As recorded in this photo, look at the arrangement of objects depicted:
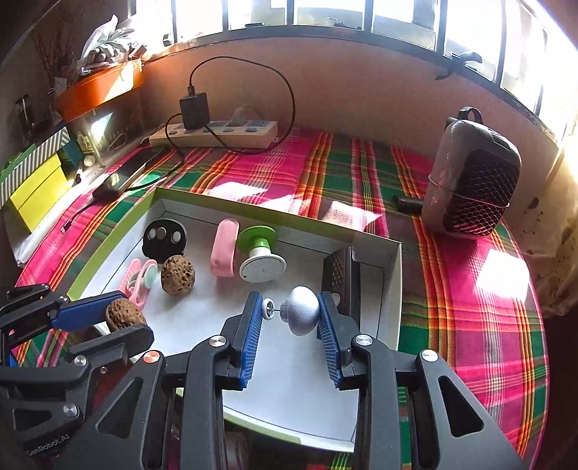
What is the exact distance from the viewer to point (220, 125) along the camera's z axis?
1.168 ft

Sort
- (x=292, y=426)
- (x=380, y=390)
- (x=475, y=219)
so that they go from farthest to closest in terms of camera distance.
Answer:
1. (x=475, y=219)
2. (x=292, y=426)
3. (x=380, y=390)

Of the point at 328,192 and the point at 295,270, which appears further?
the point at 328,192

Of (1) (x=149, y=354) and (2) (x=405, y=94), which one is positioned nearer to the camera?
(1) (x=149, y=354)

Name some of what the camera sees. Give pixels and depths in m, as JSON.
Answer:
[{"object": "small grey knob", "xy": [301, 315], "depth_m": 0.102}, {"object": "black remote", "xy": [339, 278], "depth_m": 0.146}]

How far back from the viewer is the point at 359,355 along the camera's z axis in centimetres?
7.3

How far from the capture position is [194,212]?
0.686 feet

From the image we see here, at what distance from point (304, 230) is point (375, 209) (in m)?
0.108

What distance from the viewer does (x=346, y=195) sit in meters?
0.254

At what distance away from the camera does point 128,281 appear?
15.0 centimetres

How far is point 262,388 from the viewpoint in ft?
0.394

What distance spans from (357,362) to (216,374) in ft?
0.167

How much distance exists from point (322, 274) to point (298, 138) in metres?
0.285

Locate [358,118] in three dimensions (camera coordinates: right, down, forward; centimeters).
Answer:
(13.6, -23.7, 36.4)

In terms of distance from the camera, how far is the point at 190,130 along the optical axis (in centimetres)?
34.9

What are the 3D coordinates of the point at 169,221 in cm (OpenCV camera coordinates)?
(-10.7, -1.9, 18.1)

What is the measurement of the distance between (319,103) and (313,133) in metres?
0.065

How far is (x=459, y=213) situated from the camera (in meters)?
0.175
